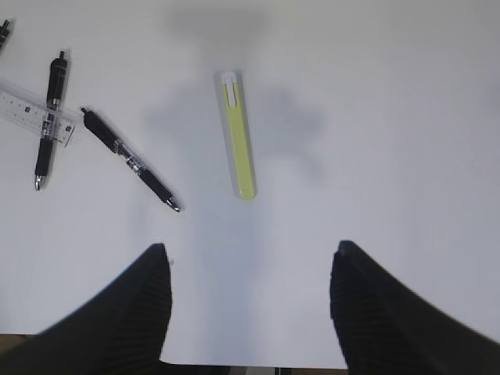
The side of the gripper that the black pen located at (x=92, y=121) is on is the left.
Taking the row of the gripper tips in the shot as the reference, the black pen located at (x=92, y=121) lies above it.
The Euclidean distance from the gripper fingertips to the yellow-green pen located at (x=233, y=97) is 27.4 centimeters.
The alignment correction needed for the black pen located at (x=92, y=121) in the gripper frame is 15.3 centimeters to the left and 4.2 centimeters down.
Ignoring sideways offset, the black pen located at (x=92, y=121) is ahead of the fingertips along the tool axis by 28.4 centimeters.
